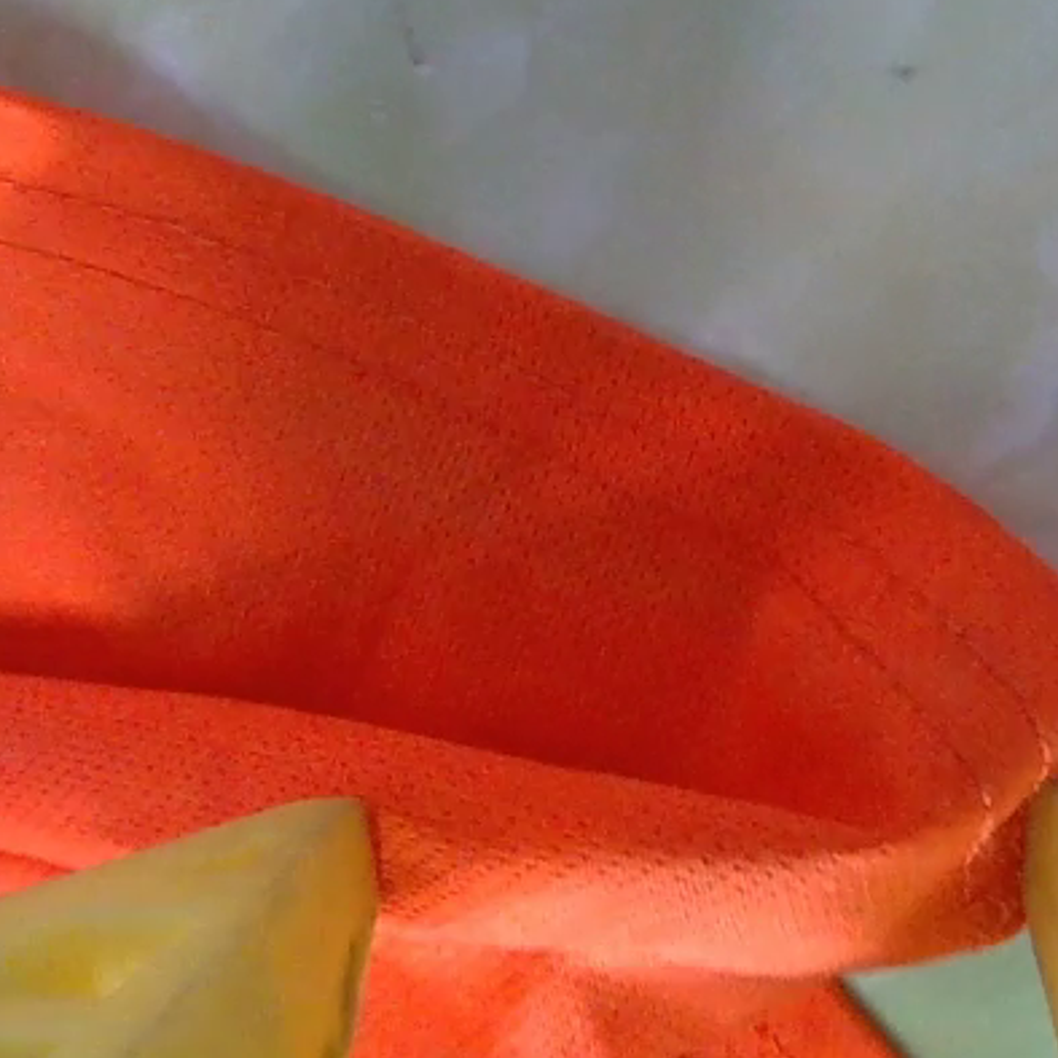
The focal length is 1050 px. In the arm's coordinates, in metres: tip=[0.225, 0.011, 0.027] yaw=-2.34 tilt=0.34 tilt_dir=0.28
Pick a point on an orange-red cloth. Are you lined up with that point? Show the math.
Orange-red cloth: at (232, 503)
Where the gripper would land: (698, 840)
Gap right in the picture ~ -0.052 m
Gap up in the picture ~ 0.025 m
Picture right, in the arm's axes = (cos(yaw), sin(yaw)) = (cos(-2.34), sin(-2.34)) = (-0.696, -0.718)
Picture up, in the arm's axes = (-sin(yaw), cos(yaw)) = (0.718, -0.696)
Move = gap right * picture right + gap up * picture up = -0.052 * (-0.696, -0.718) + 0.025 * (0.718, -0.696) = (0.054, 0.020) m
New position = tip + move = (0.225, 0.011) + (0.054, 0.020) = (0.279, 0.031) m
Length of the move = sqrt(0.054**2 + 0.020**2) = 0.058 m
Lined up (within 0.02 m)? 0.058 >= 0.02, so no
